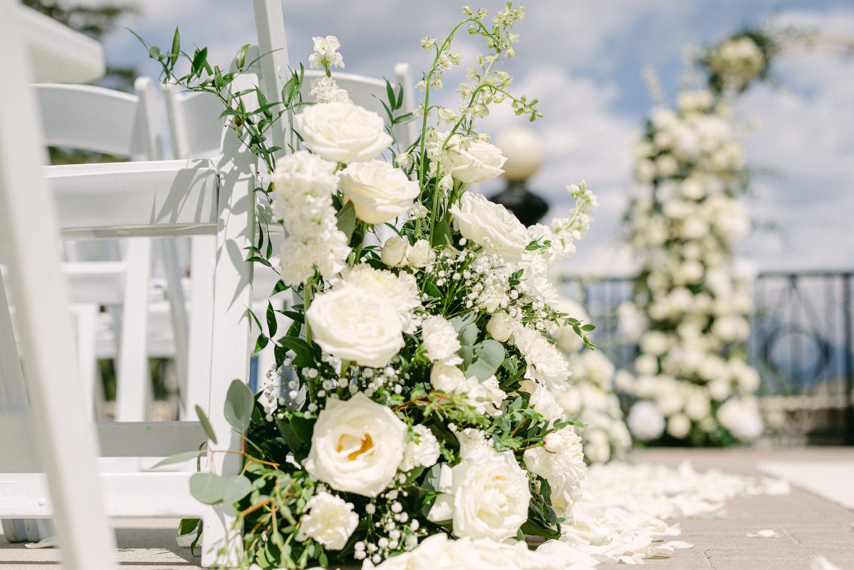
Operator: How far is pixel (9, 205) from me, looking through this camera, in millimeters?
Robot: ~1022 millimeters
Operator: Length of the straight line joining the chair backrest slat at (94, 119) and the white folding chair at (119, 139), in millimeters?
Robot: ~75 millimeters
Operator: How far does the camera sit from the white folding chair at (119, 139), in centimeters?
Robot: ~201.3 centimeters
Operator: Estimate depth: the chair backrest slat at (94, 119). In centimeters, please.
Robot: ~195.1 centimeters
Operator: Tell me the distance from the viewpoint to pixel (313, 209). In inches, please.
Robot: ~49.4 inches
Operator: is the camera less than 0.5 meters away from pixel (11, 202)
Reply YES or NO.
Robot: NO
